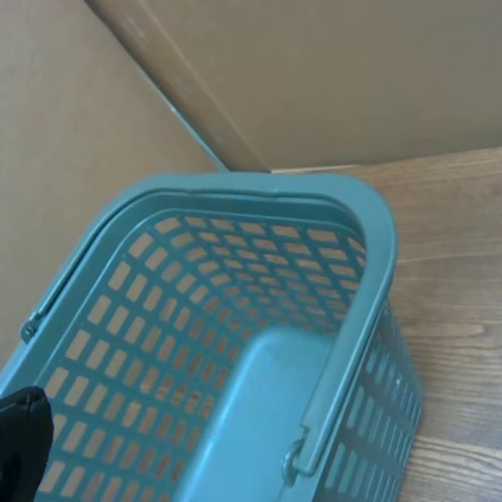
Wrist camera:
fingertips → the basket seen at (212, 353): 45 cm
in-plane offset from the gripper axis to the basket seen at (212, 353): left: 8 cm, down: 27 cm
